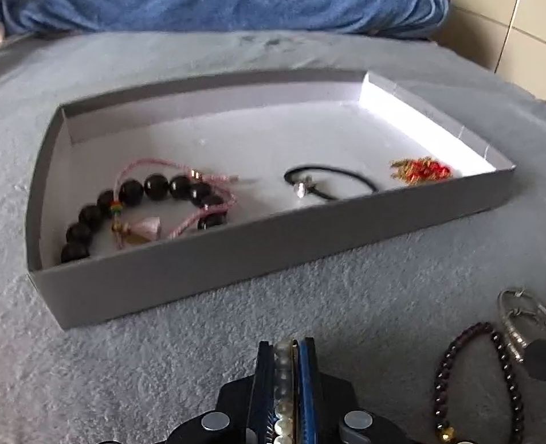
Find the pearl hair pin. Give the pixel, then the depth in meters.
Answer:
(282, 424), 0.086 meters

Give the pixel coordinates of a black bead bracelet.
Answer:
(139, 211)

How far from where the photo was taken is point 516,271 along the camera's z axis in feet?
0.588

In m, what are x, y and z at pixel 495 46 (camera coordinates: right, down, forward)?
(0.985, -0.839, 1.234)

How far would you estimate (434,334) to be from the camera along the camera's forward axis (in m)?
0.140

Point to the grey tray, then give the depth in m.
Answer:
(229, 255), 0.139 m

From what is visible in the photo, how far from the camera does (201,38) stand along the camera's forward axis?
23.07 inches

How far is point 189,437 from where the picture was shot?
0.067 metres

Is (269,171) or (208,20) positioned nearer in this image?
(269,171)

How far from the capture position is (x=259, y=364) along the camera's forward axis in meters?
0.100

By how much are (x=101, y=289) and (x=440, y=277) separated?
0.525ft

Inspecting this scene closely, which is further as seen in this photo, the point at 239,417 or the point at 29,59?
the point at 29,59

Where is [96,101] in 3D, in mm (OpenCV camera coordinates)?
(-138, -98, 243)

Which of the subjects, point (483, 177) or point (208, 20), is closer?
point (483, 177)

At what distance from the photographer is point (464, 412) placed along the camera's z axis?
0.110m

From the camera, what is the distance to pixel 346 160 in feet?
0.824

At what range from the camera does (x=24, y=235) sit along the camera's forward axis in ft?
0.374

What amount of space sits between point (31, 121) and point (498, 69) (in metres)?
1.690

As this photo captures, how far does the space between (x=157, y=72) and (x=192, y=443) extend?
17.47 inches

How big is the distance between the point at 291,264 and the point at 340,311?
0.104 feet
